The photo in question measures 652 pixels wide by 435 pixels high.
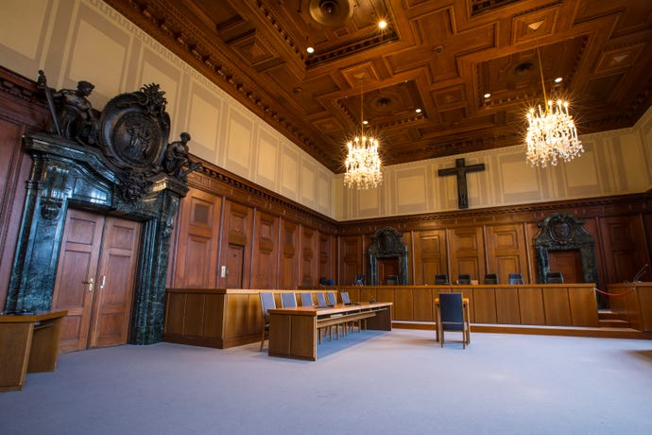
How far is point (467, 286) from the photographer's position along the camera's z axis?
27.2 feet

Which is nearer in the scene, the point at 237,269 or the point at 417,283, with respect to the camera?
the point at 237,269

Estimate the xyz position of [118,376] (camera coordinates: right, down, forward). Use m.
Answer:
(-2.21, 1.69, 3.61)

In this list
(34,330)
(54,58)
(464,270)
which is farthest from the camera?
(464,270)

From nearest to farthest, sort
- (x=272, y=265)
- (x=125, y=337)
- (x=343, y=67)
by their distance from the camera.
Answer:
1. (x=125, y=337)
2. (x=343, y=67)
3. (x=272, y=265)

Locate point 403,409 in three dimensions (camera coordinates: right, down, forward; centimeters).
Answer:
(62, 154, 272)

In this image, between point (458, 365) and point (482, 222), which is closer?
point (458, 365)

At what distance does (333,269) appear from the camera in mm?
12195

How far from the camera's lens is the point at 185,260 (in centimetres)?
652

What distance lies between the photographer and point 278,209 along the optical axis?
9398 mm

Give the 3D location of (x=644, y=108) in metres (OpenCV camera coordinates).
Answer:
(8.15, -2.79, 8.66)

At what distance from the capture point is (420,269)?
1120 cm

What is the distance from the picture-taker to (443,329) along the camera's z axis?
19.2ft

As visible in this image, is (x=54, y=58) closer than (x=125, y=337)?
Yes

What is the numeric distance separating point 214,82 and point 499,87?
22.6 ft

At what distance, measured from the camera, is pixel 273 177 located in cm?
935

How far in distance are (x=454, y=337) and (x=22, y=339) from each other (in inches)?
268

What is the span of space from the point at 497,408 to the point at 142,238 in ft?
18.7

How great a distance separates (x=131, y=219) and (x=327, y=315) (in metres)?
3.72

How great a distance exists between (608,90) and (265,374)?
33.6 feet

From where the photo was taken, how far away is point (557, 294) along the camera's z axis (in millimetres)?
7418

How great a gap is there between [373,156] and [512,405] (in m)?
5.33

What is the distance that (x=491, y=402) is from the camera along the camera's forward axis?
2.90 meters
